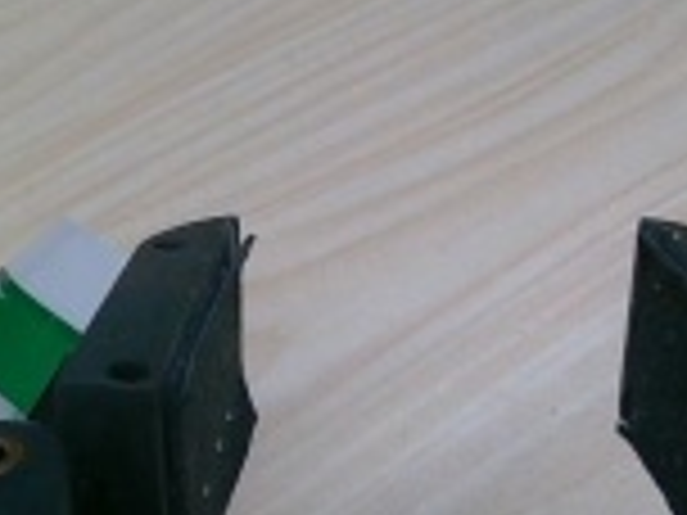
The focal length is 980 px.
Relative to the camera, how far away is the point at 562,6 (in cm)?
26.1

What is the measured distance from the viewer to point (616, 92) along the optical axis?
0.238 m

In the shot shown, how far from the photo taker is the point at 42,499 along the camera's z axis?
2.68 inches

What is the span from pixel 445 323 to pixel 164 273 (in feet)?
0.354

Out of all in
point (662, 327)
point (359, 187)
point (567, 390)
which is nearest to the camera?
point (662, 327)

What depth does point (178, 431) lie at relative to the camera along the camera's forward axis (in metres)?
0.079

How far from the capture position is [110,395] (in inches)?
3.02

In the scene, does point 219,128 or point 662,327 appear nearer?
point 662,327

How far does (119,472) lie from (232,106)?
0.177 meters

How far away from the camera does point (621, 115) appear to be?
232mm

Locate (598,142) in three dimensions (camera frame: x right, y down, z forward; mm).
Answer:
(59, -27, 227)

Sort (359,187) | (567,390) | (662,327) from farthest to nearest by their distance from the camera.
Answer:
(359,187) > (567,390) > (662,327)

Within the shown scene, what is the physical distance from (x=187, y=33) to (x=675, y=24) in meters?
0.128

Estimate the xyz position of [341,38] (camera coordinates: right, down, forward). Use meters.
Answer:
(0.000, -0.057, 0.259)

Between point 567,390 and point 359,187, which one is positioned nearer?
point 567,390

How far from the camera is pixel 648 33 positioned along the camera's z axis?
0.250 m

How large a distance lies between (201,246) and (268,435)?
8.7cm

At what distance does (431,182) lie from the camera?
223 mm

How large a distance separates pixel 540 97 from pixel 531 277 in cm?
5.6

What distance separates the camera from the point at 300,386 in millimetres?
192

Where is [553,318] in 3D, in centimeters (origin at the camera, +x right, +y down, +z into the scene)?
(4.2, 1.2, 19.7)

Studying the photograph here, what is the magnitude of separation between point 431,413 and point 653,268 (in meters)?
0.086
